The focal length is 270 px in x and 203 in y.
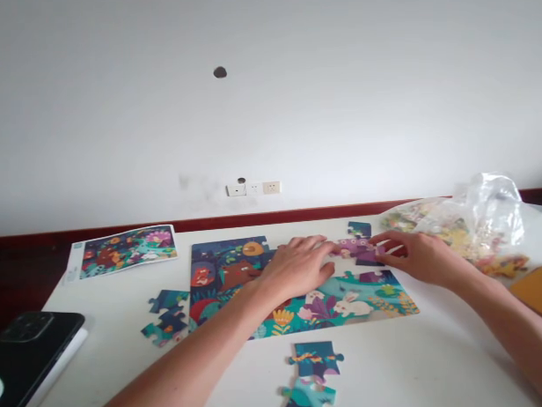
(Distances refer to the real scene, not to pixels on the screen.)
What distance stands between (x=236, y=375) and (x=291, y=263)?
0.186 meters

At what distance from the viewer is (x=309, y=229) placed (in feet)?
1.708

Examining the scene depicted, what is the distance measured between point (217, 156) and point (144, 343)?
3.772 feet

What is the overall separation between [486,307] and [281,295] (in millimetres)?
229

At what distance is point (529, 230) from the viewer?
451 millimetres

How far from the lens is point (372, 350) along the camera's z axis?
0.970 ft

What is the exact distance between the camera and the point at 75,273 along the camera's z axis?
1.456 feet

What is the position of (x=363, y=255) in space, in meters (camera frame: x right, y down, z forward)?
(0.151, 0.112, 0.427)

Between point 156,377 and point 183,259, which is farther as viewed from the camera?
point 183,259

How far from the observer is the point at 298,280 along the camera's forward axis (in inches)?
13.40

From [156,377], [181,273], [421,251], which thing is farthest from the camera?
[181,273]

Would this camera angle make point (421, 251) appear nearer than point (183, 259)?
Yes

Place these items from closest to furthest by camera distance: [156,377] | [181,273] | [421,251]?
[156,377]
[421,251]
[181,273]

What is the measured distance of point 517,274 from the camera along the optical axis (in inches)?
15.29

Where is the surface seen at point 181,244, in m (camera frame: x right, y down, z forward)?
(-0.163, 0.100, 0.494)

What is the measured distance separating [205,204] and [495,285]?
1.267 meters

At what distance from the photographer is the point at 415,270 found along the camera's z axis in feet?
1.151

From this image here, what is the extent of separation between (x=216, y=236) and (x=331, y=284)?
0.785 ft

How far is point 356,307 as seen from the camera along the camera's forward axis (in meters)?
0.352

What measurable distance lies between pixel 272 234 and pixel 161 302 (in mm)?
235

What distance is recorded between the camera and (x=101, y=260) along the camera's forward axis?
18.47 inches

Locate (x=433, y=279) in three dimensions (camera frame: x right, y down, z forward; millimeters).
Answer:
(208, 127, 326)
